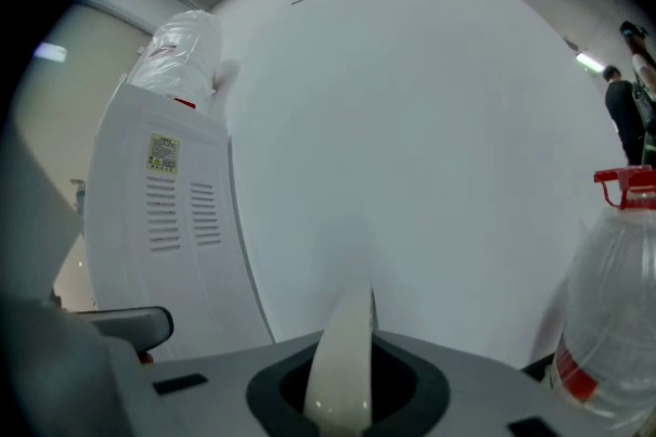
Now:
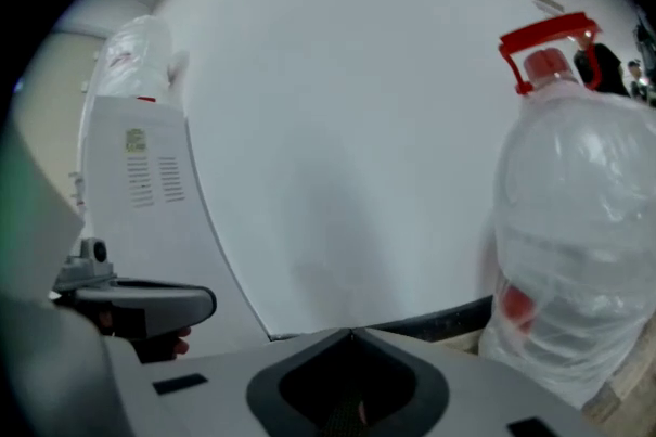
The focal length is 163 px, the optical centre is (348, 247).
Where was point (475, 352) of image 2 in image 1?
hidden
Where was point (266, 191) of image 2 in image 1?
[337, 254]
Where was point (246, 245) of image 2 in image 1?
[297, 309]
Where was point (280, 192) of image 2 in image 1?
[356, 259]
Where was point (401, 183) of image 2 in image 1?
[494, 265]
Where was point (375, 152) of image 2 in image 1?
[475, 230]
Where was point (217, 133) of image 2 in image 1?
[271, 166]
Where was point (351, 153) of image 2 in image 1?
[451, 227]
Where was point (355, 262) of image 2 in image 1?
[431, 342]
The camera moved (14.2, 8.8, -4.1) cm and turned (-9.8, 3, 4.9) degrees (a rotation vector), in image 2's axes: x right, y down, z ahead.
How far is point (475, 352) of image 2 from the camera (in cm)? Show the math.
Match in image 1: hidden, so can't triangulate
Depth by eye ≈ 29.5 cm
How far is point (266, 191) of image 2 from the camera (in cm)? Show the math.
Match in image 1: (337, 254)
Lens distortion: too large to triangulate
Depth by eye ≈ 32.2 cm
